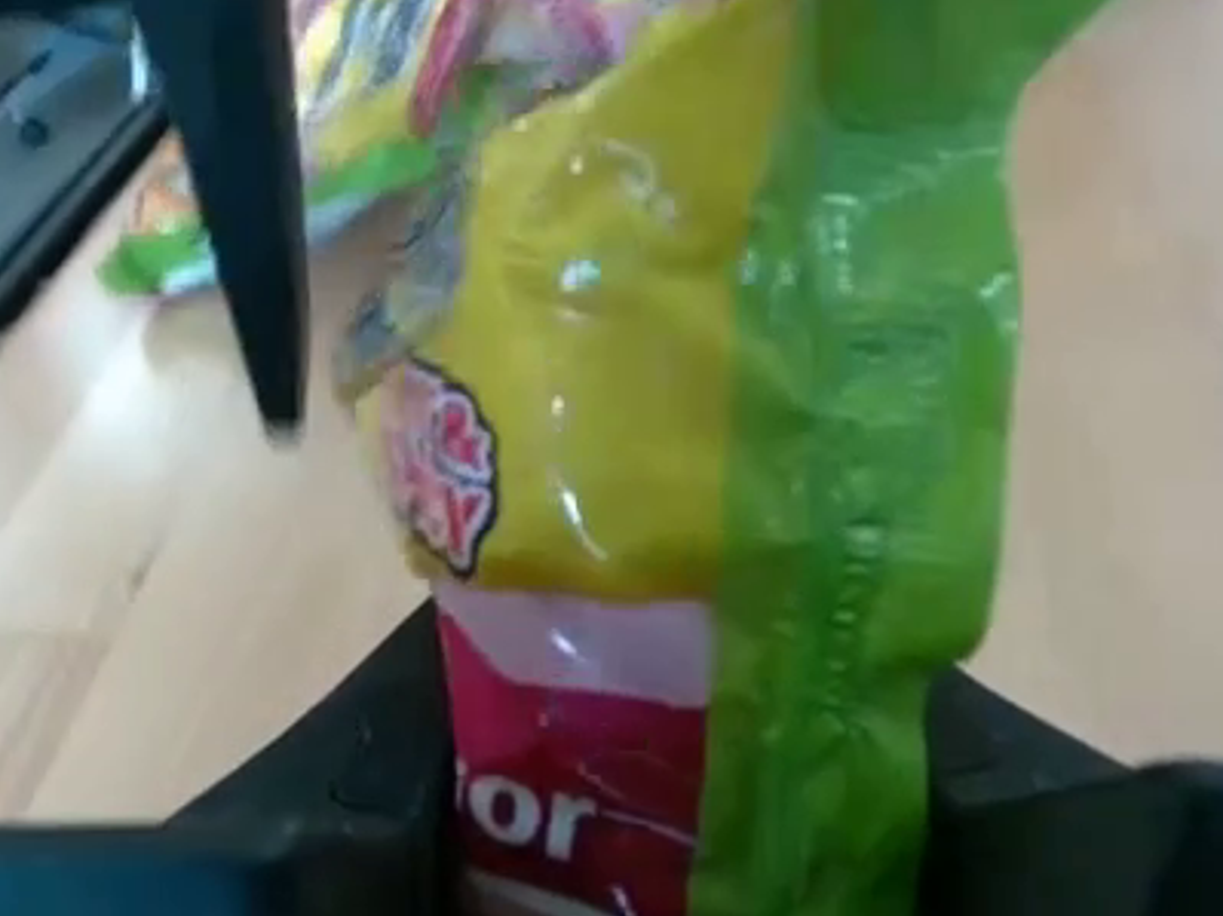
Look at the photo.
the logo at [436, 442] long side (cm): 1.4
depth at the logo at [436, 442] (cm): 7.1
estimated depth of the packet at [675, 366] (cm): 6.4
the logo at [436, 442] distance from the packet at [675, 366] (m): 0.018
